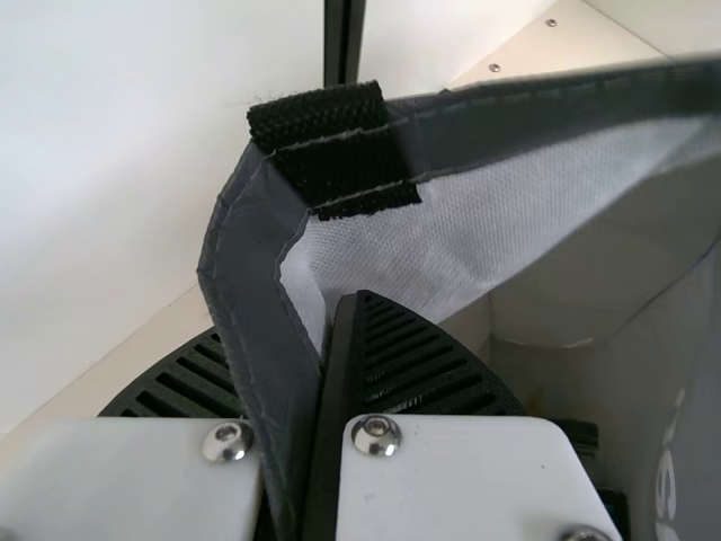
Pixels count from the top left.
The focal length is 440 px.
The scene depth at pixel column 21, row 388 is 33.8cm.
Comparing pixel column 195, row 242 and pixel column 626, row 43, the smaller distance from the camera belongs to pixel column 195, row 242.
The depth of pixel column 241, row 27 is 25.4cm.
The camera is separated from pixel column 184, row 253 by 37.7cm.
The estimated depth of pixel column 187, row 53 from the camera is 24.0cm.
Pixel column 451, row 52 has a depth from the camera of 49.5cm.
